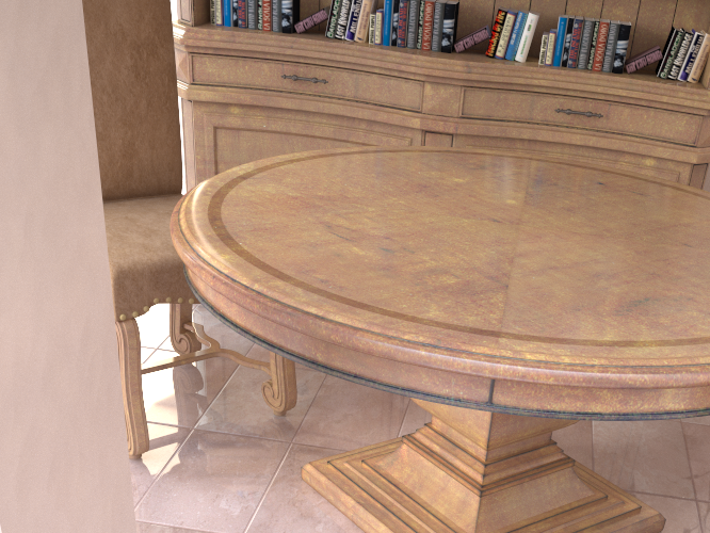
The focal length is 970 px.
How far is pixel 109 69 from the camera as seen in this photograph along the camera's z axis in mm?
2865

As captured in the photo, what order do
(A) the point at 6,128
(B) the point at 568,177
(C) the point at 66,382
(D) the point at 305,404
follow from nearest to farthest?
(A) the point at 6,128, (C) the point at 66,382, (B) the point at 568,177, (D) the point at 305,404

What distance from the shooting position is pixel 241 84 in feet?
12.1

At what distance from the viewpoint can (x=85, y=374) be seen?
1402 mm

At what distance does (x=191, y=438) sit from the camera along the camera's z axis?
2.77 metres

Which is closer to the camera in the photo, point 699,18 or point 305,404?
point 305,404

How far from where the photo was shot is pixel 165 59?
9.75ft

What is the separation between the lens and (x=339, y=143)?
146 inches

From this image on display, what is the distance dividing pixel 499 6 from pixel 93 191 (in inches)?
99.6

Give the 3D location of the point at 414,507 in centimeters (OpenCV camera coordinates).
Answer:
(14, 57, 234)

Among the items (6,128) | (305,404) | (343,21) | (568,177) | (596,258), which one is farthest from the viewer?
(343,21)

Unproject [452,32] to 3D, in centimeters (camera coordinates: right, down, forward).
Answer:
(33, -74, 357)

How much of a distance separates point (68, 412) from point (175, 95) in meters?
1.79

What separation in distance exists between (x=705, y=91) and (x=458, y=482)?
1.70 m

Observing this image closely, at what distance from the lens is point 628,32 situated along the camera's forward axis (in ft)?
11.3

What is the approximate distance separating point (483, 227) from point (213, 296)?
637mm

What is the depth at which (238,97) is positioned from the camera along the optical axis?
3.67 metres

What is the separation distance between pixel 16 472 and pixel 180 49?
2610mm

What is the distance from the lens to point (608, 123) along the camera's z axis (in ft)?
11.4

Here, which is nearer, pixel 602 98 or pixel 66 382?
pixel 66 382

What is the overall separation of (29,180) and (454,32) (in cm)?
258

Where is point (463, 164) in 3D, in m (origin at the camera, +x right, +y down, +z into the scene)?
(0.29, -0.26, 2.77)

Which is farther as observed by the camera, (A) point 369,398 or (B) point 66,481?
(A) point 369,398
